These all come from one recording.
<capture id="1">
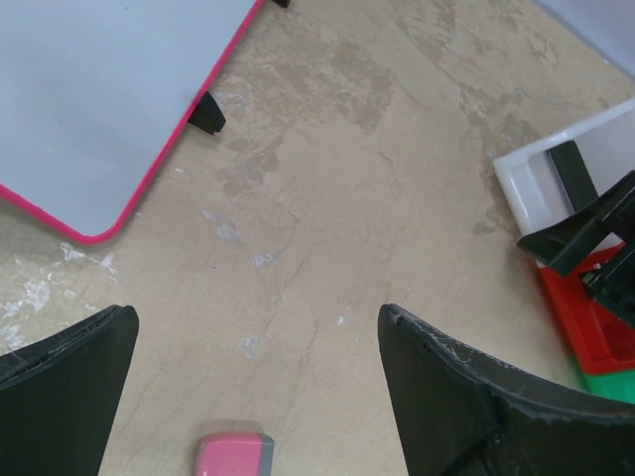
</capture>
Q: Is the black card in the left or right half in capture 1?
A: right
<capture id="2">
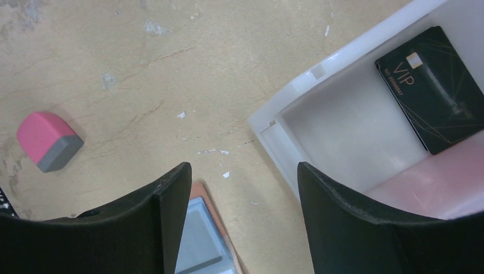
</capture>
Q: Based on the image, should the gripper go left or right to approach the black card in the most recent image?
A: right
